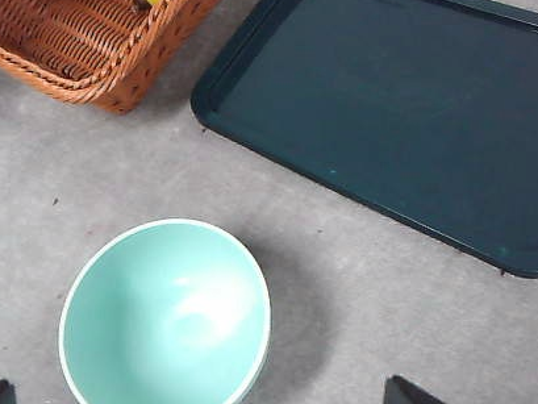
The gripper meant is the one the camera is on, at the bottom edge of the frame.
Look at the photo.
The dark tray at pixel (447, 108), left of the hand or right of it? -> I'd say right.
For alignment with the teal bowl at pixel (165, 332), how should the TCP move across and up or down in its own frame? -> To line the gripper up with the teal bowl at pixel (165, 332) in its own frame, it should move 2.2 centimetres left and 10.8 centimetres down.
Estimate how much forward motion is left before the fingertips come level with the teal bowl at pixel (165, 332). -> The teal bowl at pixel (165, 332) is 22.6 centimetres ahead.
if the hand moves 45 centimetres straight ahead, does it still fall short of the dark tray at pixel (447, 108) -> No.
